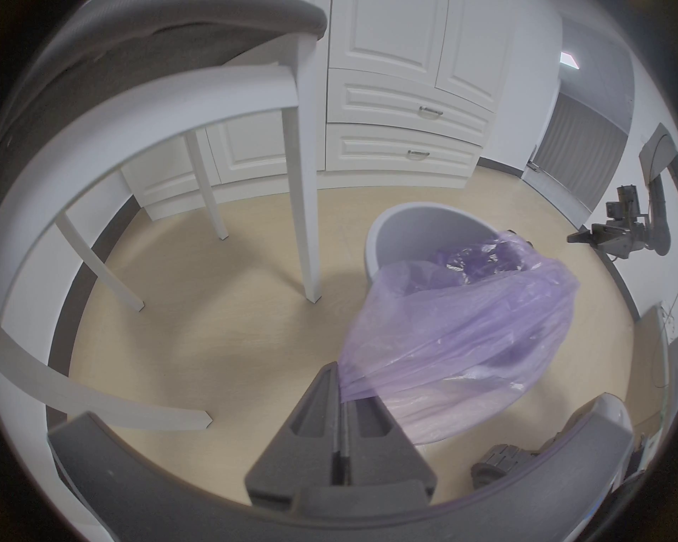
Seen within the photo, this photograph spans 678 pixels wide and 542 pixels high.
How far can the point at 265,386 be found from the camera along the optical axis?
28.4 cm

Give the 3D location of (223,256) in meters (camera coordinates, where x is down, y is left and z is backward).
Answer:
(-0.043, 0.333, -0.473)

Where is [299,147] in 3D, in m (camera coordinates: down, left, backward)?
(-0.123, 0.039, -0.159)

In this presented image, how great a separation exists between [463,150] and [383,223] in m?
0.89

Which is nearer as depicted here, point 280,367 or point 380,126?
point 280,367

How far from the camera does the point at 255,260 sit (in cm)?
46.9

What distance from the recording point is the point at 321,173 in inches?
26.58

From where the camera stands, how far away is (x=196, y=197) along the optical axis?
23.13 inches

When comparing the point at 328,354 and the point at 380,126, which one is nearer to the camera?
the point at 328,354

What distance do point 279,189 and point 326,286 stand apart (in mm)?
490

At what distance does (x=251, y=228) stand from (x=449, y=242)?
55.2 cm

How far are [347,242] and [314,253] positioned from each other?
0.26 metres

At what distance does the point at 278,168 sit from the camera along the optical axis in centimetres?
60.5

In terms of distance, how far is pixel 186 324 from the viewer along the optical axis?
339mm

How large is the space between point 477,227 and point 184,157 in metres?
0.84

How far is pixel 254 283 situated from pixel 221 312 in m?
0.10

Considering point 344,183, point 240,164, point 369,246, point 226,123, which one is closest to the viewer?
point 369,246

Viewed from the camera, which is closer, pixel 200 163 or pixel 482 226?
pixel 482 226

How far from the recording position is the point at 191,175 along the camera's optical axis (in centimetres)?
51.1

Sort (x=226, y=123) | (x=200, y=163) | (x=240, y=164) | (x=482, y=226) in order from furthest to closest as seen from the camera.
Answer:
(x=240, y=164), (x=226, y=123), (x=200, y=163), (x=482, y=226)

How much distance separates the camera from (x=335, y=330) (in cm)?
36.3

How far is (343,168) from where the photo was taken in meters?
0.67

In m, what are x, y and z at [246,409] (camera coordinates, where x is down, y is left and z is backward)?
(0.245, 0.162, -0.253)
